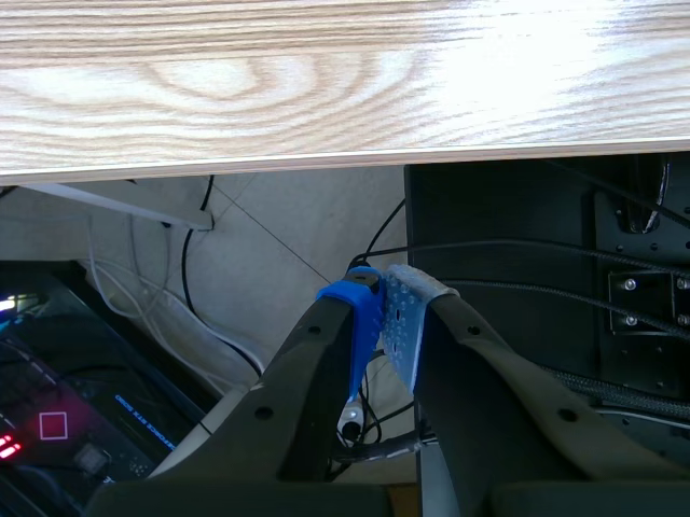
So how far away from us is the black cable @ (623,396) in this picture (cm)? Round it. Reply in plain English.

That's 34 cm.

